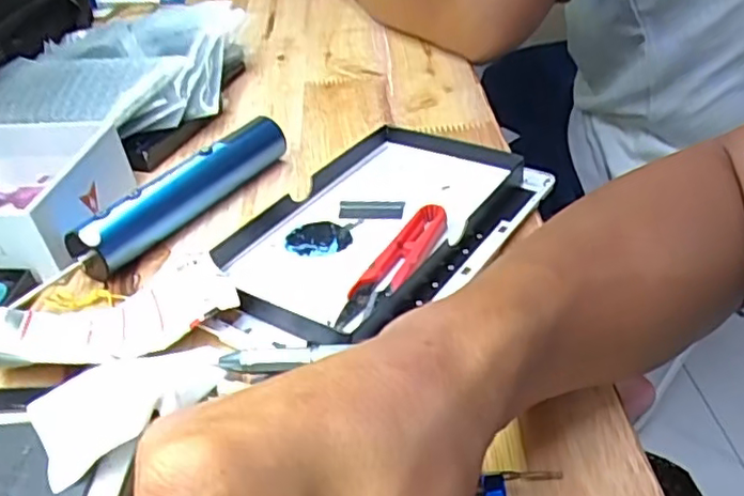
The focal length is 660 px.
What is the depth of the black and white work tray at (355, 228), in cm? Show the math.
Endpoints: (266, 325), (504, 152)
Physical span ≈ 16.1 cm
Span in pixels = √((504 − 266)² + (325 − 152)²) = 294 px
Depth = focal length × physical span / span in pixels = 660 × 16.1 / 294 = 36.1 cm
